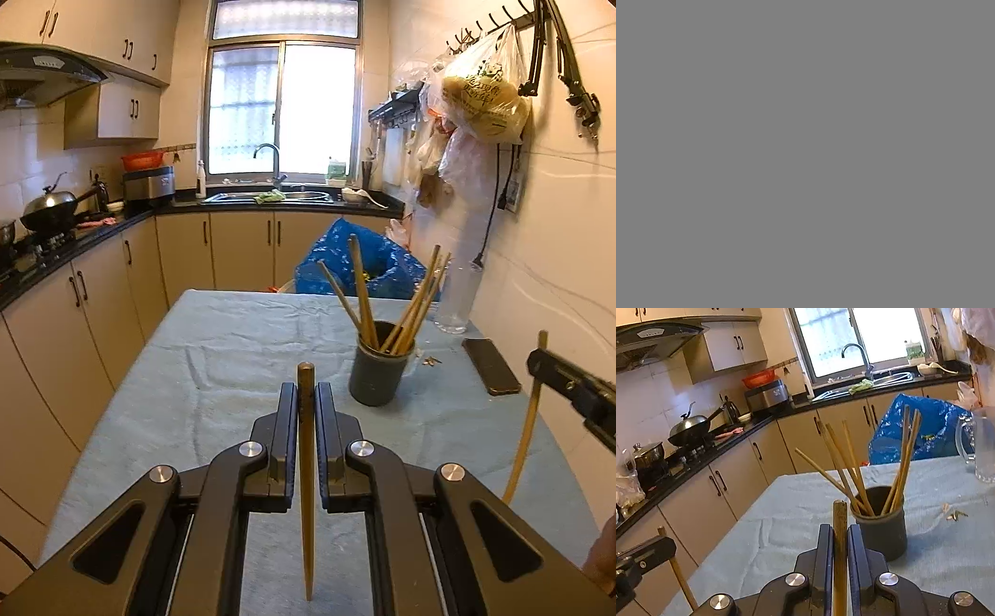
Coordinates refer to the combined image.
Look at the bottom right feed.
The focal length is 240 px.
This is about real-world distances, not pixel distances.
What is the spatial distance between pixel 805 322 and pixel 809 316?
71 millimetres

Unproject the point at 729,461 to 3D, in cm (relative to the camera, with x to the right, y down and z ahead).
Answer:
(-45.9, -0.6, 142.1)

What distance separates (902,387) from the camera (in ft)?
4.526

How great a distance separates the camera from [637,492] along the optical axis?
96.1cm

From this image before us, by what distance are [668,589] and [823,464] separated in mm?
1393

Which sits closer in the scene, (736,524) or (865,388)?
(736,524)

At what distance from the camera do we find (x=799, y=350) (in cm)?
212.8

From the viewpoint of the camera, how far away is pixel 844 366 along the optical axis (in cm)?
211.8

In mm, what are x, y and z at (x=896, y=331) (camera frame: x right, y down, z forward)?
(748, -1133, 1764)

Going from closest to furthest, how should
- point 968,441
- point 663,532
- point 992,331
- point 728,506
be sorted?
point 663,532 → point 992,331 → point 968,441 → point 728,506

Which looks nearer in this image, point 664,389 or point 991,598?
point 991,598

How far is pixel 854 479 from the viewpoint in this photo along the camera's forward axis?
0.364 m

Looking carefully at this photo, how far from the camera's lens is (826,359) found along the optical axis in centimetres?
216.5

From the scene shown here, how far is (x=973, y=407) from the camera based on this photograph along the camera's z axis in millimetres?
1040

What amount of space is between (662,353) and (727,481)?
1065 millimetres

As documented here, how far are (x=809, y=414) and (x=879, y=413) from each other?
502mm

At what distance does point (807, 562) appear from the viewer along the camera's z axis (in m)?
0.090
